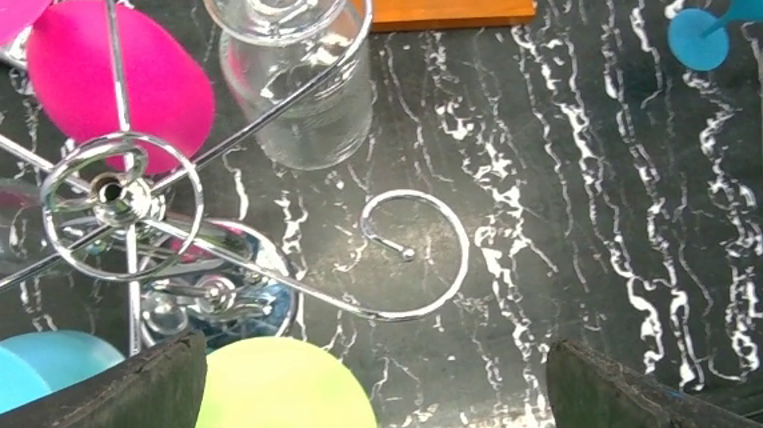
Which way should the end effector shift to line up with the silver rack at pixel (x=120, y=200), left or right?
left
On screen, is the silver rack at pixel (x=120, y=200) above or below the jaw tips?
above
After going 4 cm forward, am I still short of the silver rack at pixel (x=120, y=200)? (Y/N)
Y
